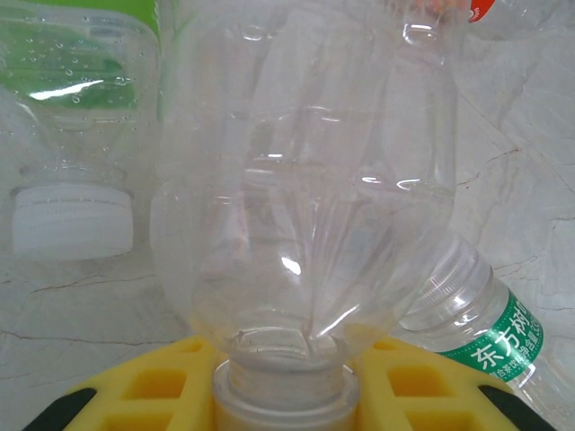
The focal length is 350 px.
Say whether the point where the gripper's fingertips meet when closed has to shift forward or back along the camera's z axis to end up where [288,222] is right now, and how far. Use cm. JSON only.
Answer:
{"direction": "forward", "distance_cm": 6.1}

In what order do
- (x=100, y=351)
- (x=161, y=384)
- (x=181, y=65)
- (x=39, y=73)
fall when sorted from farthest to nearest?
(x=181, y=65), (x=100, y=351), (x=39, y=73), (x=161, y=384)

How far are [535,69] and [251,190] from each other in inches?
8.15

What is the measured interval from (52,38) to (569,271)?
0.834 ft

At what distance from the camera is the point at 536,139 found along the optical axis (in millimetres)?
210

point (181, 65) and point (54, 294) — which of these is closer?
point (54, 294)

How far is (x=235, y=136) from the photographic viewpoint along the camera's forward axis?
15.7cm

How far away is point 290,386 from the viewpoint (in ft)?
0.214

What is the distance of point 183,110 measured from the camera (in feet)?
0.508

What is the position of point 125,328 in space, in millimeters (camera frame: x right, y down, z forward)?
(-59, 42, 132)

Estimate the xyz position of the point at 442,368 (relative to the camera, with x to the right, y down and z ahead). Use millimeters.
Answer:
(31, 30, 68)

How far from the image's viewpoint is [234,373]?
68mm

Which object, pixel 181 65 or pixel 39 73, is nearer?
pixel 39 73

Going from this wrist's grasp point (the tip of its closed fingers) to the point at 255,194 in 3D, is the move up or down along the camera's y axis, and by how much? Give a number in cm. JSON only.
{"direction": "up", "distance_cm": 4.5}

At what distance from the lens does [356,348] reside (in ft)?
0.253

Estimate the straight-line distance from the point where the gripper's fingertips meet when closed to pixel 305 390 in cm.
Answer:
2.8

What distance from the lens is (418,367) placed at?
68mm

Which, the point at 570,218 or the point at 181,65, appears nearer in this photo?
the point at 181,65

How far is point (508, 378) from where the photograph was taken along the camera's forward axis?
0.381 feet

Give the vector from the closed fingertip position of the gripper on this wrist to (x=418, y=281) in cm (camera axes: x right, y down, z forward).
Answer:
(4.8, -1.2, 3.2)

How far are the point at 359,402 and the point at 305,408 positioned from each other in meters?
0.010

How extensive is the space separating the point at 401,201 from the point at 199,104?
105mm

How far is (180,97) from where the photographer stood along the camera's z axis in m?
0.156

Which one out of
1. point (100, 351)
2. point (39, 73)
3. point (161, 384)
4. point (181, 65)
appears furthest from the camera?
point (181, 65)

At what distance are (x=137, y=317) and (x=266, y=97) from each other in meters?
0.110

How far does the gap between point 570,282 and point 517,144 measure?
0.082 m

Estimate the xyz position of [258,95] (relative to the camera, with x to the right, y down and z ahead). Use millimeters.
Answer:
(-11, -57, 165)
